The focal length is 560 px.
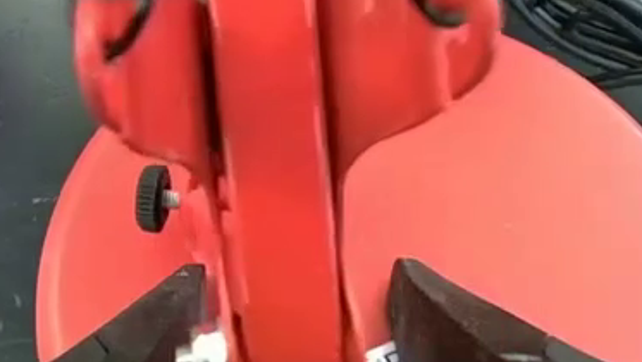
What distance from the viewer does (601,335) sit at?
126 mm

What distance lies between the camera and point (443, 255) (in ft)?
0.434

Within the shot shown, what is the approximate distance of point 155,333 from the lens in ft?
0.229

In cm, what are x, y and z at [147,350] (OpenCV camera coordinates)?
(-2.1, 2.0, 6.5)

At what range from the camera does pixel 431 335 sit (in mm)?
92

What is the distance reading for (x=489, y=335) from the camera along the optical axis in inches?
3.04

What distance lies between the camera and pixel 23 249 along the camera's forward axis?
0.129m

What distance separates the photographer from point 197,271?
94 mm

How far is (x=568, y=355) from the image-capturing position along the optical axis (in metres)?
0.071

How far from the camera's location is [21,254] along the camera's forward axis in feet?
0.421
